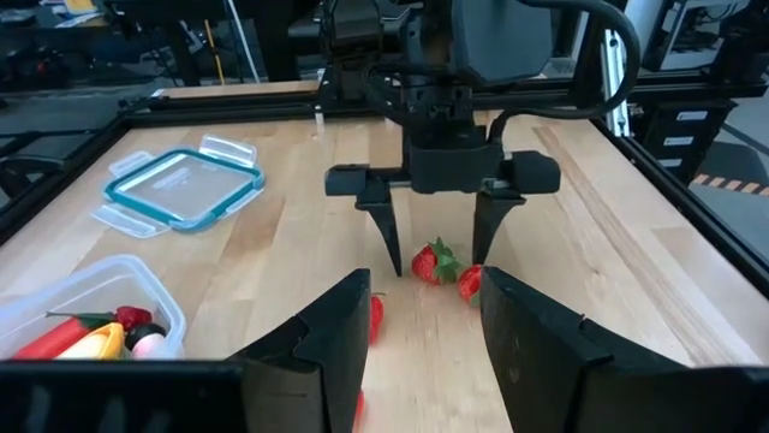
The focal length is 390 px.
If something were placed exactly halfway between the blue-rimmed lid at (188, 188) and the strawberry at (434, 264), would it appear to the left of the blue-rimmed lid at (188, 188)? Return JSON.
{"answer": "no"}
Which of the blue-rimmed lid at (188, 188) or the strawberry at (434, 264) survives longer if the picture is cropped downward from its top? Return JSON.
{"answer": "the strawberry"}
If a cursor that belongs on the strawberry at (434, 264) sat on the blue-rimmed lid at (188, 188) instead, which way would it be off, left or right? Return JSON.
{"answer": "left"}
